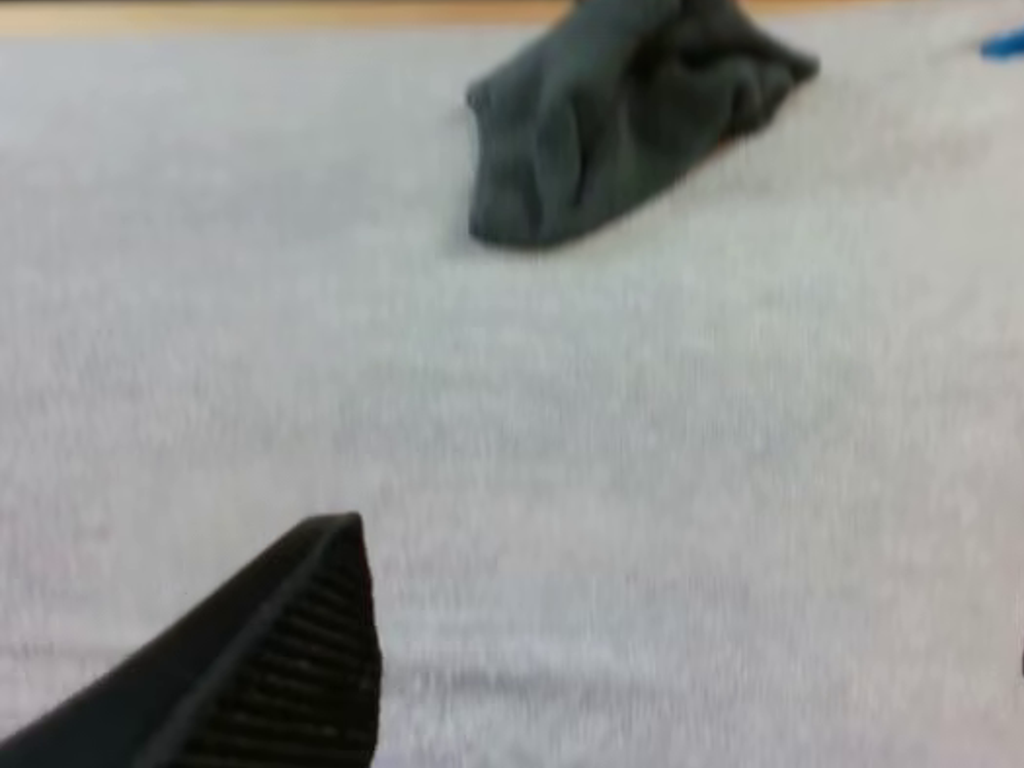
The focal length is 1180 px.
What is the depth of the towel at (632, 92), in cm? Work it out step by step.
Real span ≈ 17.3 cm
Endpoints: (471, 224), (738, 7)
Span in pixels = √((738 − 471)² + (224 − 7)²) = 344 px
Distance = focal length × real span / span in pixels = 1180 × 17.3 / 344 = 59.3 cm
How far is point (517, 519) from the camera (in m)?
0.443
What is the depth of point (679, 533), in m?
0.432
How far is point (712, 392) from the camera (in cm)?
48.4
